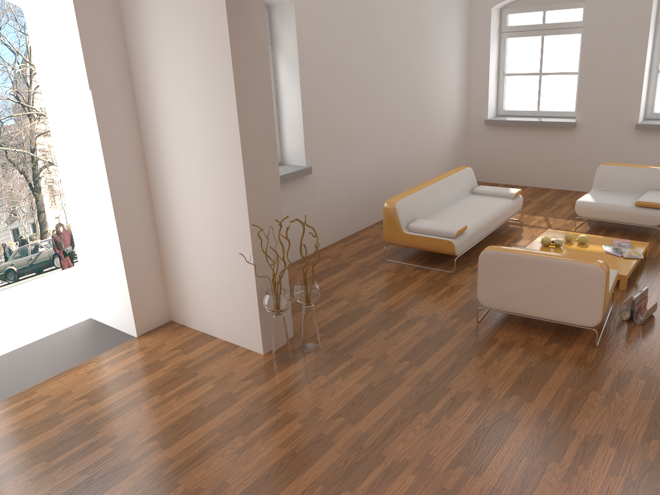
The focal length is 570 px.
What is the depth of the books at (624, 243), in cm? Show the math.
Edges: (612, 243), (632, 244)
Physical span ≈ 20.3 cm
Apparent span = sqrt((632 - 612)^2 + (244 - 243)^2) = 20 px
Distance from the camera = focal length * physical span / apparent span = 570 * 20.3 / 20 = 578.5 cm
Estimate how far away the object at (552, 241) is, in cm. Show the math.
Edges: (540, 240), (564, 242)
Physical span ≈ 23.9 cm
Apparent span = sqrt((564 - 540)^2 + (242 - 240)^2) = 24 px
Distance from the camera = focal length * physical span / apparent span = 570 * 23.9 / 24 = 567.6 cm
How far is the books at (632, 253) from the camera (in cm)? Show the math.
Edges: (622, 253), (642, 254)
Physical span ≈ 19.6 cm
Apparent span = sqrt((642 - 622)^2 + (254 - 253)^2) = 20 px
Distance from the camera = focal length * physical span / apparent span = 570 * 19.6 / 20 = 558.6 cm
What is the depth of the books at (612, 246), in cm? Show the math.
Edges: (602, 246), (633, 248)
Physical span ≈ 30.7 cm
Apparent span = sqrt((633 - 602)^2 + (248 - 246)^2) = 31 px
Distance from the camera = focal length * physical span / apparent span = 570 * 30.7 / 31 = 564.5 cm
